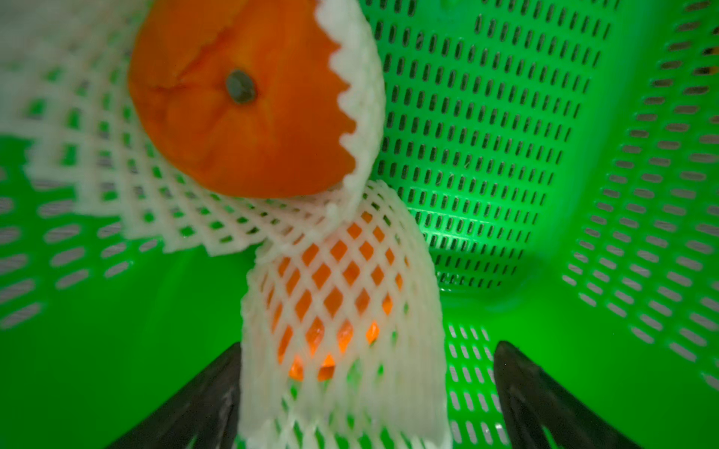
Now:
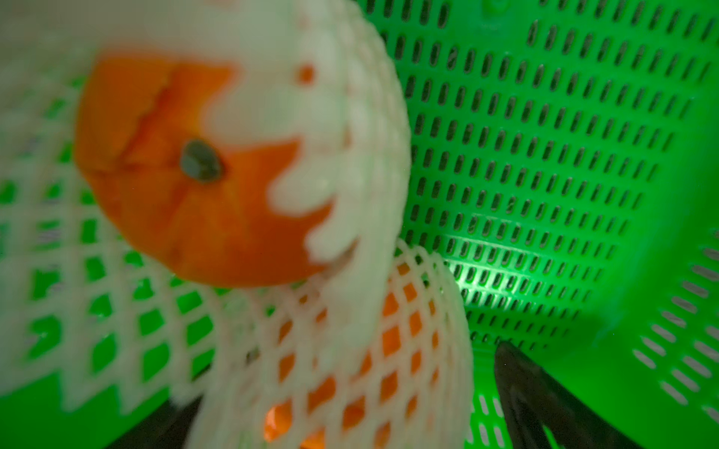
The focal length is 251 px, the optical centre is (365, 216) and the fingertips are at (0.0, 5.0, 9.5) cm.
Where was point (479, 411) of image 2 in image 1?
[449, 335]
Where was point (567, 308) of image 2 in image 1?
[514, 248]
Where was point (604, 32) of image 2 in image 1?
[528, 26]
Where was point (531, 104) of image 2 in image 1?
[479, 79]
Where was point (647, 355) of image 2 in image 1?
[580, 284]
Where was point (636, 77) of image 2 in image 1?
[552, 61]
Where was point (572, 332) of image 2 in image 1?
[518, 269]
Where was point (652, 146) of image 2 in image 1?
[566, 113]
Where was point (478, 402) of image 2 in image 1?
[448, 328]
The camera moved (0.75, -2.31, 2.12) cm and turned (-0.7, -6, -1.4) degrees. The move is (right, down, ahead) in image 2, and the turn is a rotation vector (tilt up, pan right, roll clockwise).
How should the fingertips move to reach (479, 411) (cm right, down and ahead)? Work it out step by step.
Same point in image 1: (449, 335)
Lens distortion: small
Corrected for the turn = (449, 335) rotated by (0.7, 6, 1.4) degrees = (476, 338)
Disparity in y = 338 - 411 = -73 px
Pixels from centre = 338 - 216 = 122 px
Depth = (focal length * move down - pixels from centre * move ahead) / disparity = (251 * (-2.31) - 122 * 2.12) / (-73) = (-579.81 - 258.64) / (-73) = -838.45 / (-73) = 11.5 cm
Right of the camera ≈ 5.2 cm
Down from the camera ≈ 8.4 cm
From the fingertips = (right, down, depth) - fingertips = (5.2, 8.4, 11.5) - (0.0, 5.0, 9.5) = (5.2, 3.4, 2.0) cm
Is that point where the fingertips would close? no
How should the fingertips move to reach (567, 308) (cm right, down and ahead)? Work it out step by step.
Same point in image 1: (514, 248)
Lens distortion: small
Corrected for the turn = (514, 248) rotated by (0.7, 6, 1.4) degrees = (551, 251)
Disparity in y = 251 - 308 = -57 px
Pixels from centre = 251 - 216 = 35 px
Depth = (focal length * move down - pixels from centre * move ahead) / disparity = (251 * (-2.31) - 35 * 2.12) / (-57) = (-579.81 - 74.2) / (-57) = -654.01 / (-57) = 11.5 cm
Right of the camera ≈ 9.2 cm
Down from the camera ≈ 4.0 cm
From the fingertips = (right, down, depth) - fingertips = (9.2, 4.0, 11.5) - (0.0, 5.0, 9.5) = (9.2, -1.0, 2.0) cm
Is that point where the fingertips would close? no
